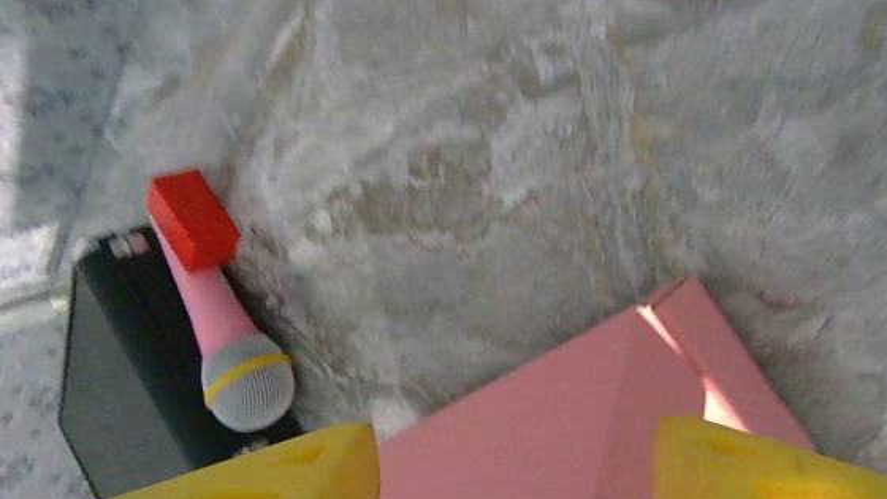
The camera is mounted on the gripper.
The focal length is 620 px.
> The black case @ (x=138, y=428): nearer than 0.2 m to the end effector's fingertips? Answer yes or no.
no
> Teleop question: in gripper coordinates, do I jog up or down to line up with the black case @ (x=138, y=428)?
down
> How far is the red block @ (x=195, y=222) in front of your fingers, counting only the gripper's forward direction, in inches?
10.8 in
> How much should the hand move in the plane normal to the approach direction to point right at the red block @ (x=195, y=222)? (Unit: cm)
left: 19.4 cm / down: 9.5 cm
